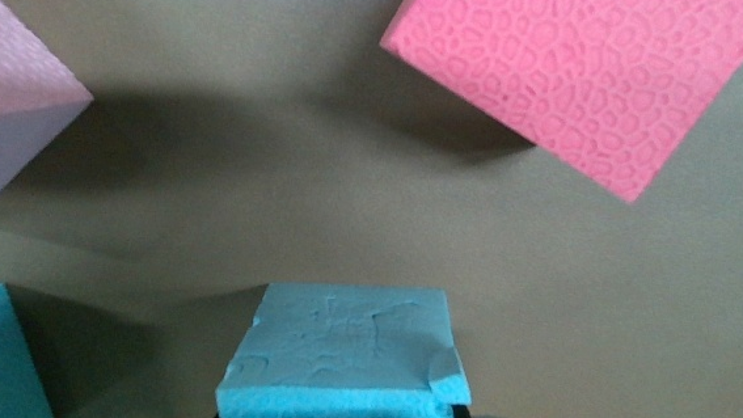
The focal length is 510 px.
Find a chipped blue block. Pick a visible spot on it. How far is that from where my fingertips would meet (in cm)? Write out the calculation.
Where the fingertips would meet: at (349, 387), depth ≈ 16.4 cm
Chipped blue block: at (343, 384), depth ≈ 11.6 cm
Ahead = object depth − fingertip depth = 11.6 − 16.4 = -4.8 cm
Right of the fingertips ≈ 0.2 cm
Down from the fingertips ≈ -1.8 cm
Straight-line distance = √(ahead² + right² + down²) = √((-4.8)² + 0.2² + (-1.8)²) = 5.1 cm
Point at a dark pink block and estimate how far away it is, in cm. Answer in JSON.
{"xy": [591, 13], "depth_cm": 9.1}
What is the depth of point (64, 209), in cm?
16.2
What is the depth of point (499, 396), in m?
0.186
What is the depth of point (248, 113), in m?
0.154
